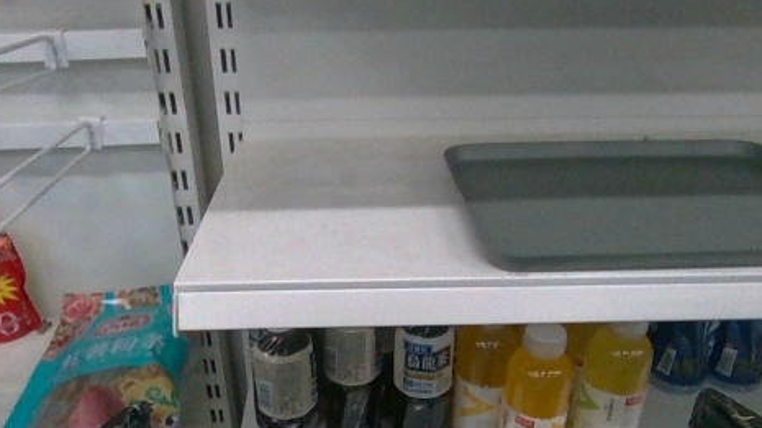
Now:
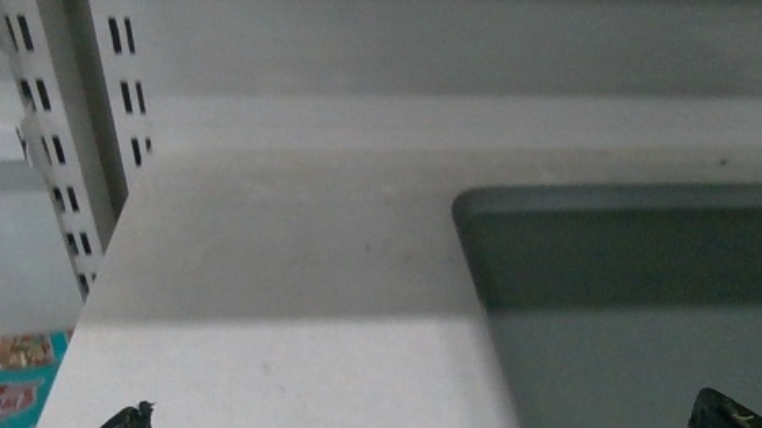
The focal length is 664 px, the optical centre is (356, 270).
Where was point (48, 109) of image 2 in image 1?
[175, 113]
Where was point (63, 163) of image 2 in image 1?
[180, 152]
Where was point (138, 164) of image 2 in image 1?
[232, 151]
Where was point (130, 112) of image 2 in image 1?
[229, 113]
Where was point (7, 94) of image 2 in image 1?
[150, 101]
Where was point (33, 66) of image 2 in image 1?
[169, 83]
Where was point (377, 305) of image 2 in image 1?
[394, 202]
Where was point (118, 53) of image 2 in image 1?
[225, 72]
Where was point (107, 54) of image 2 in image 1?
[217, 74]
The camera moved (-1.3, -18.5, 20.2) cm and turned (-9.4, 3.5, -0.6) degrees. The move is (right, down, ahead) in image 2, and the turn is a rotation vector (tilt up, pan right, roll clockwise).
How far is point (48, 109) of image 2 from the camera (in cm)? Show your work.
Match in image 1: (175, 113)
Lens distortion: small
Without the rotation = (175, 113) rotated by (9.4, -3.5, 0.6) degrees = (121, -15)
Shift in y = -15 - 109 = -124 px
Pixels from centre = -15 - 270 = -285 px
Depth = (focal length * move down - pixels from centre * move ahead) / shift = (664 * (-18.5) - (-285) * 20.2) / (-124) = (-12284 - (-5757)) / (-124) = -6527 / (-124) = 52.6 cm
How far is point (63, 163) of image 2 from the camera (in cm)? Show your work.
Match in image 1: (180, 152)
Lens distortion: small
Without the rotation = (180, 152) rotated by (9.4, -3.5, 0.6) degrees = (129, 29)
Shift in y = 29 - 163 = -134 px
Pixels from centre = 29 - 270 = -241 px
Depth = (focal length * move down - pixels from centre * move ahead) / shift = (664 * (-18.5) - (-241) * 20.2) / (-134) = (-12284 - (-4868.2)) / (-134) = -7415.8 / (-134) = 55.3 cm
